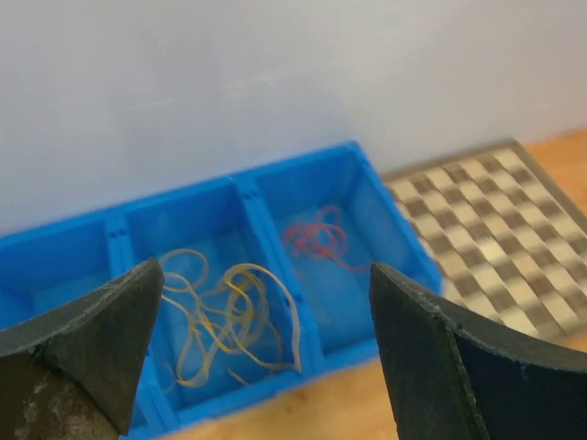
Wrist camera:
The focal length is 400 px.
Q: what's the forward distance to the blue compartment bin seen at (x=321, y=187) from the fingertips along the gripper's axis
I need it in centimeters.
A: It's 29.3 cm.
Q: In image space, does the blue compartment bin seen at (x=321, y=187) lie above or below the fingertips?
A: In the image, the blue compartment bin seen at (x=321, y=187) is above the fingertips.
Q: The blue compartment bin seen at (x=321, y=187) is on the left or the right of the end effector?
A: For the blue compartment bin seen at (x=321, y=187), it's right.
